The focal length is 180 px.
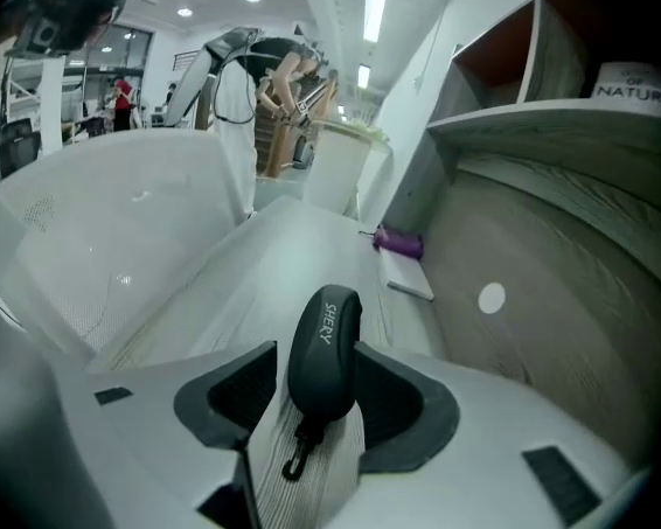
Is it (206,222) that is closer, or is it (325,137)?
(206,222)

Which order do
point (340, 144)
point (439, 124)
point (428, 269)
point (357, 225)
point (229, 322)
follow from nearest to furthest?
1. point (229, 322)
2. point (439, 124)
3. point (428, 269)
4. point (357, 225)
5. point (340, 144)

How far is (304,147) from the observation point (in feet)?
9.84

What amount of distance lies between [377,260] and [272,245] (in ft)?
0.81

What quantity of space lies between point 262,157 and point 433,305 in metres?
2.77

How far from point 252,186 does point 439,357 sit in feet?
4.26

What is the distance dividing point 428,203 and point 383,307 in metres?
0.33

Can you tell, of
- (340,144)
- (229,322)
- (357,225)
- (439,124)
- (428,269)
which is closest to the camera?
(229,322)

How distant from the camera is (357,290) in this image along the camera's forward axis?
1.048 ft

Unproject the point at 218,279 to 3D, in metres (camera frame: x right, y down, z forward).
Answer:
(-0.165, 0.024, 0.232)

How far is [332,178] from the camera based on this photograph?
0.94m

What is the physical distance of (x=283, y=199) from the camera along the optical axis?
21.07 inches

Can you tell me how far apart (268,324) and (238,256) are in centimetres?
14.1

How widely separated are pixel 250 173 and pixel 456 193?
3.694ft

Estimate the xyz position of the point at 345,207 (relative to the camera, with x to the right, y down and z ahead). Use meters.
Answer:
(0.096, -0.365, 1.095)

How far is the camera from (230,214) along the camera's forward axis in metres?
0.37

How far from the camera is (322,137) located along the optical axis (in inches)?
32.36

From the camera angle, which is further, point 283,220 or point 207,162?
point 283,220

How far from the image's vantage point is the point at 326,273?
32.4cm

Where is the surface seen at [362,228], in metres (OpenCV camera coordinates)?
(0.101, -0.112, 0.542)

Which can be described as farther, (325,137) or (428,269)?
(325,137)

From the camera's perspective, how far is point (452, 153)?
361mm

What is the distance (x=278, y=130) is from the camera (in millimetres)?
1864
